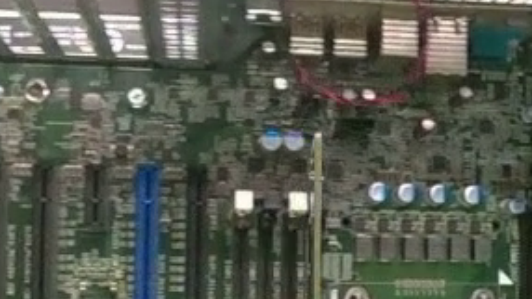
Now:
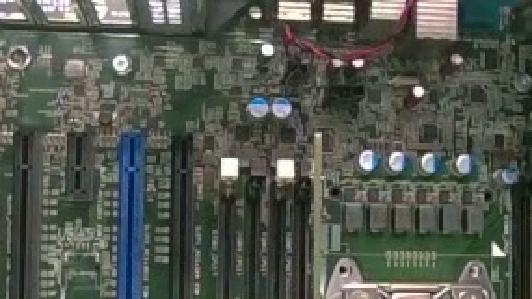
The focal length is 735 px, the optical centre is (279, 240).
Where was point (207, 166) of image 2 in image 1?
[220, 197]
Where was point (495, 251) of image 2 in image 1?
[503, 279]
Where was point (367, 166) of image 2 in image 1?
[377, 197]
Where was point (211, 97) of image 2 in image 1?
[224, 129]
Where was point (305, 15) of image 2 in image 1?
[318, 50]
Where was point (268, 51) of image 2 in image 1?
[281, 84]
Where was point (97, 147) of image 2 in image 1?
[113, 179]
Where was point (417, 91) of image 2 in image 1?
[426, 123]
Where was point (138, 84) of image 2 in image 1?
[153, 117]
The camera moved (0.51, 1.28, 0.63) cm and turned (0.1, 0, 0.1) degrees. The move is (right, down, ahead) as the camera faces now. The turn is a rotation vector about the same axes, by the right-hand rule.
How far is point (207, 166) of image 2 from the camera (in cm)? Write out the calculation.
Match in image 1: (220, 197)
Lens distortion: small
Without the rotation = (220, 197) rotated by (-0.1, 0, -0.1) degrees = (220, 198)
Parallax in y = 198 − 166 = 32 px
Pixels from centre = 198 − 240 = -42 px
Depth = (focal length × move down − pixels from centre × move ahead) / parallax = (735 × 1.28 − (-42) × 0.63) / 32 = (940.8 − (-26.46)) / 32 = 967.26 / 32 = 30.2 cm
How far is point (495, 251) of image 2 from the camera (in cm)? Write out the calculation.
Match in image 1: (503, 279)
Lens distortion: small
Without the rotation = (503, 279) rotated by (-0.1, 0, -0.1) degrees = (503, 280)
Parallax in y = 280 − 251 = 29 px
Pixels from centre = 280 − 240 = 40 px
Depth = (focal length × move down − pixels from centre × move ahead) / parallax = (735 × 1.28 − 40 × 0.63) / 29 = (940.8 − 25.2) / 29 = 915.6 / 29 = 31.6 cm
